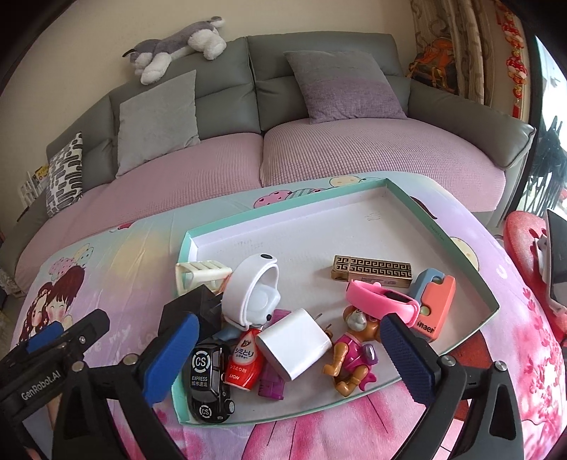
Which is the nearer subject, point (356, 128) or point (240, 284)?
point (240, 284)

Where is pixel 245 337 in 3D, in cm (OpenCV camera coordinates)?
(-3.1, 8.7, 16.1)

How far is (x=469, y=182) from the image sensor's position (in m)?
0.429

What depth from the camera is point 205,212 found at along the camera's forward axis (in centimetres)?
35.2

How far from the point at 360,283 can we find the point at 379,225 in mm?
117

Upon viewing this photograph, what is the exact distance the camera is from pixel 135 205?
0.466 m

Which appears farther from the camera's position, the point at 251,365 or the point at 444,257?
the point at 444,257

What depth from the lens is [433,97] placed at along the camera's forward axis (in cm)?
68.5

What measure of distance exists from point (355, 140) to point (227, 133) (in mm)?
560

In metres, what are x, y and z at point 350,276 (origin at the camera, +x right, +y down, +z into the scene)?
(0.064, 0.044, 0.199)

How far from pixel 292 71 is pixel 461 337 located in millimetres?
1032

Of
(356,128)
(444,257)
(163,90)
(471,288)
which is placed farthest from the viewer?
(163,90)

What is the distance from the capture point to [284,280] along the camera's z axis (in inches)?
8.70

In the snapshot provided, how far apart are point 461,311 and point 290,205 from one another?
237 mm

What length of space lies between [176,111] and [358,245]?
2.760 feet

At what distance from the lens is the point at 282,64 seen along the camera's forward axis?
0.769m

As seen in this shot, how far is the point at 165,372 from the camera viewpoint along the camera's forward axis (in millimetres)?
65

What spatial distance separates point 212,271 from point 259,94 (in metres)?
0.898

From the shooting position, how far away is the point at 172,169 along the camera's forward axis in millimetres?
576

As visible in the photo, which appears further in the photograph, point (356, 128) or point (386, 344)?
point (356, 128)

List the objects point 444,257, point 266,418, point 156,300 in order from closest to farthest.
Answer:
point 266,418, point 444,257, point 156,300

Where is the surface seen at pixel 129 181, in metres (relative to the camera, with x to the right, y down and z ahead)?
(-0.534, -0.182, 0.613)

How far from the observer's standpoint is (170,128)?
69.9 centimetres
